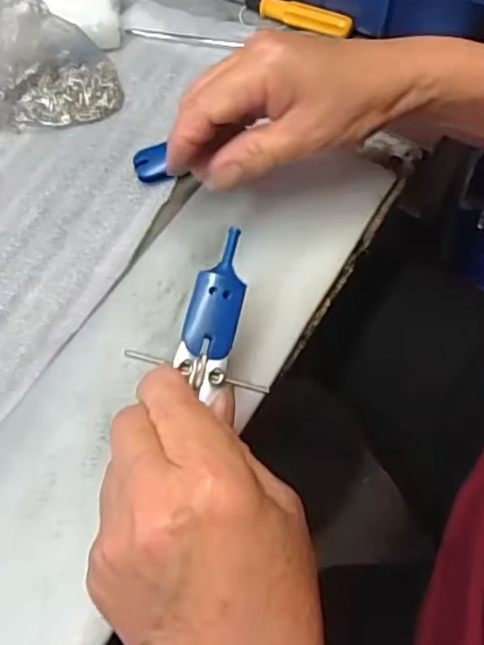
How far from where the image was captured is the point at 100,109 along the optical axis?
1.190ft

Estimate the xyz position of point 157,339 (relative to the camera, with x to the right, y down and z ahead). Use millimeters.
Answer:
(-42, 6, 299)

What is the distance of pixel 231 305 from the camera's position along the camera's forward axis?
0.823 feet

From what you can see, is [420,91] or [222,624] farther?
[420,91]

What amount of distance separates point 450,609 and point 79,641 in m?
0.176

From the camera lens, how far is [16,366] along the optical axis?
0.298m

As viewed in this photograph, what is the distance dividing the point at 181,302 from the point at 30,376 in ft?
0.266

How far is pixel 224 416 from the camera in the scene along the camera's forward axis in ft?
0.792

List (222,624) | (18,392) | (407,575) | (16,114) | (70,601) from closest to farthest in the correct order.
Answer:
1. (222,624)
2. (70,601)
3. (18,392)
4. (16,114)
5. (407,575)

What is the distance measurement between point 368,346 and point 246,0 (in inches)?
10.74

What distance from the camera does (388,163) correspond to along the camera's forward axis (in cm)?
35.9

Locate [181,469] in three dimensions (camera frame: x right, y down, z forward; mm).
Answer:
(-20, 44, 201)

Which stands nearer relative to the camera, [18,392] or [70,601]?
[70,601]

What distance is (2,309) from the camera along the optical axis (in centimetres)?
31.0

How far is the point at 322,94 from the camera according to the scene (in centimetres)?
25.0

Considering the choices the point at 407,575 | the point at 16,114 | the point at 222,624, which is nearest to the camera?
the point at 222,624

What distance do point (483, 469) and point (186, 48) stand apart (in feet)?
1.042

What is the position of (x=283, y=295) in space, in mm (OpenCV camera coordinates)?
(21, -17, 320)

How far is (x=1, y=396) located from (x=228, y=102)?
0.572 feet

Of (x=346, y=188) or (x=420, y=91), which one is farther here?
(x=346, y=188)

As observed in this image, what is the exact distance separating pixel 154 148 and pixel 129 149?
0.021m

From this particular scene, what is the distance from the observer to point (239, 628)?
0.195 metres

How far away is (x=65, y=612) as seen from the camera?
0.814 feet
